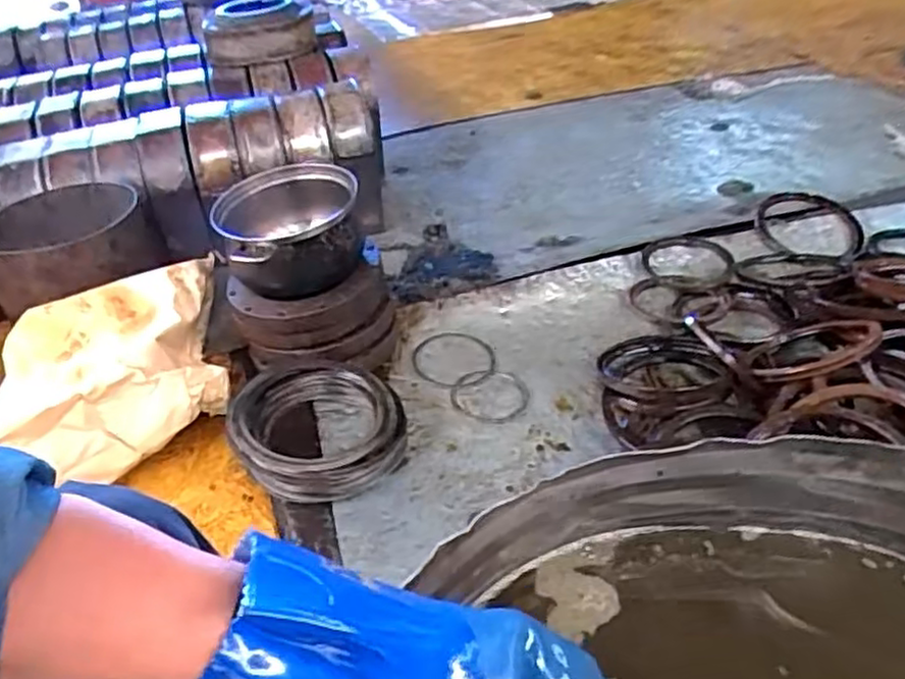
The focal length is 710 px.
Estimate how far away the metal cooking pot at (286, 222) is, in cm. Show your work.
Endpoints: (212, 232), (363, 233)
Actual size ≈ 23.9 cm
Apparent size = sqrt((363 - 212)^2 + (233 - 232)^2) = 151 px
Depth = focal length * actual size / apparent size = 710 * 23.9 / 151 = 112.4 cm
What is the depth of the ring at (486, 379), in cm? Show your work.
Endpoints: (449, 396), (531, 396)
Actual size ≈ 12.4 cm
Apparent size = 531 - 449 = 82 px
Depth = focal length * actual size / apparent size = 710 * 12.4 / 82 = 107.4 cm
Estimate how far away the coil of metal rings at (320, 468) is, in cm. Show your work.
Endpoints: (226, 432), (406, 432)
Actual size ≈ 24.7 cm
Apparent size = 406 - 226 = 180 px
Depth = focal length * actual size / apparent size = 710 * 24.7 / 180 = 97.4 cm
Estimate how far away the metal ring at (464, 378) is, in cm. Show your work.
Endpoints: (410, 361), (497, 361)
Actual size ≈ 14.0 cm
Apparent size = 497 - 410 = 87 px
Depth = focal length * actual size / apparent size = 710 * 14.0 / 87 = 114.3 cm
